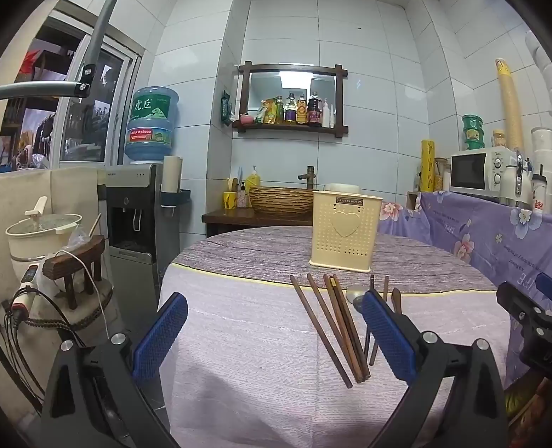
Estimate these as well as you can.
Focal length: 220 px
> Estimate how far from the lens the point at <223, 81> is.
42.6 inches
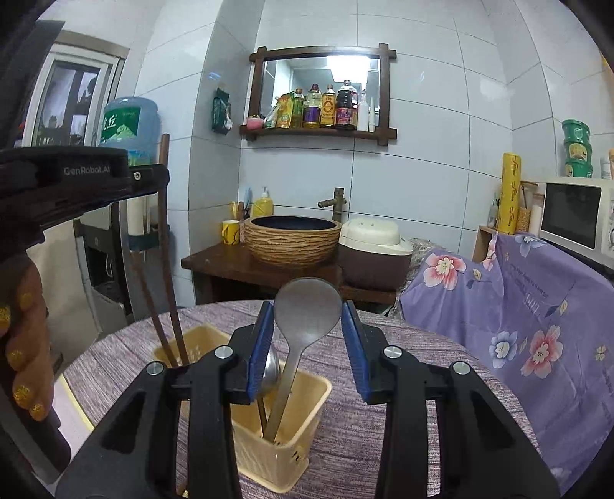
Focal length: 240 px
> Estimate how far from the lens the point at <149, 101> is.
25.9 inches
